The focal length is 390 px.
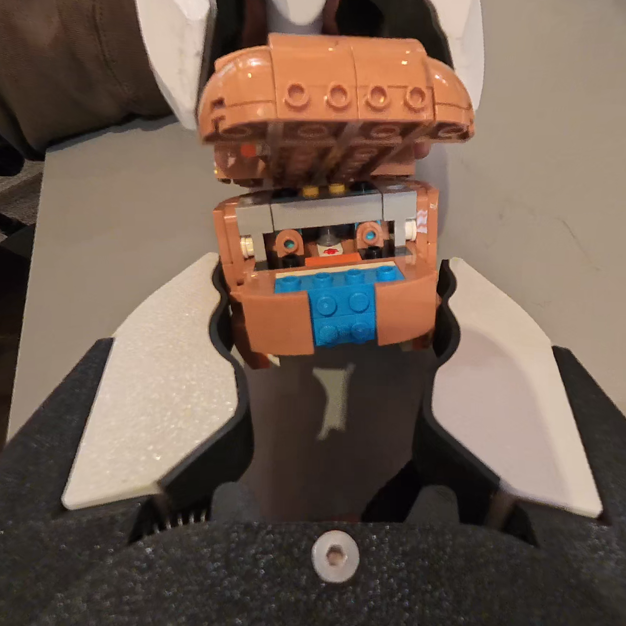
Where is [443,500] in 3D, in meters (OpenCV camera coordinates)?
(0.020, 0.028, 0.061)

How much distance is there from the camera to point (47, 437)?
7.2cm

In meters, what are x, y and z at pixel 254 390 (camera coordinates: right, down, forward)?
(-0.026, 0.034, 0.182)

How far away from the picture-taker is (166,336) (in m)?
0.09

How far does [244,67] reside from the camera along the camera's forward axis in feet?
0.24

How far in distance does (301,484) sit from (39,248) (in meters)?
0.24

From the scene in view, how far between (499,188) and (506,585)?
0.545ft

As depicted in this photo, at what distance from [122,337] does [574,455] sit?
0.09 meters

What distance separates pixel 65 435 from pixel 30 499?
0.01 metres

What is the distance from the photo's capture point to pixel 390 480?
15.0 centimetres

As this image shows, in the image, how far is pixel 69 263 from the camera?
0.840ft

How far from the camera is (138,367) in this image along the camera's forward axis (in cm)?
8.5

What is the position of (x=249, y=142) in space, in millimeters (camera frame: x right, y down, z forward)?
(-13, -37, 82)

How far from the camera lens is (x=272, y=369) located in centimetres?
18.2

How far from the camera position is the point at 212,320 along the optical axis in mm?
97

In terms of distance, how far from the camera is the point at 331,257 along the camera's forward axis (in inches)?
4.25
